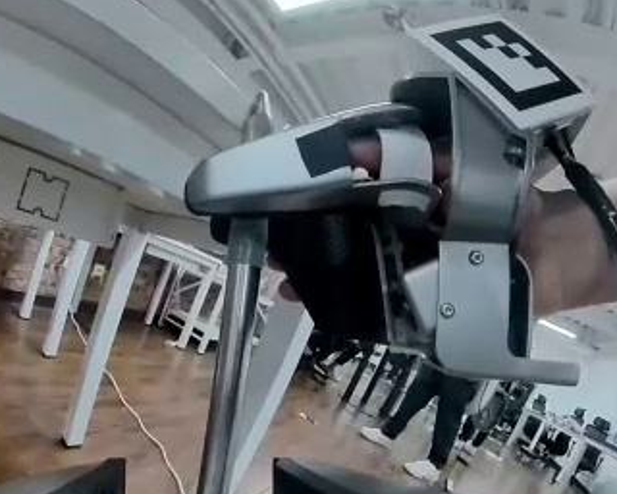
Operator: Which one is more in the foreground, the point at (365, 78) or the point at (170, 228)? Reply in plain English.
Robot: Of the point at (365, 78) and the point at (170, 228), nearest the camera position is the point at (170, 228).
Operator: The point at (334, 87): less than 1.4 meters from camera? Answer yes or no.
Robot: No
Operator: Work out how far the point at (211, 369) is from the camera's viewpoint. Reply in plain English.
Robot: In this image, the depth of the point at (211, 369) is roughly 1.77 meters.
Operator: the depth at the point at (253, 408)? Reply in plain English.
Robot: The point at (253, 408) is at a depth of 0.37 meters.
Operator: Say which is more distant from the camera: the point at (53, 226) or the point at (332, 70). Reply in plain English.
Robot: Of the pair the point at (53, 226) and the point at (332, 70), the one farther out is the point at (332, 70).
Operator: The point at (170, 228) to the point at (332, 70), how far? Reply in plain English.
Robot: The straight-line distance between the point at (170, 228) and the point at (332, 70) is 3.01 meters.
Operator: dist the point at (365, 78) to the point at (253, 408)? Reply in plain English.
Robot: The point at (253, 408) lies at a distance from the point at (365, 78) of about 3.26 meters.
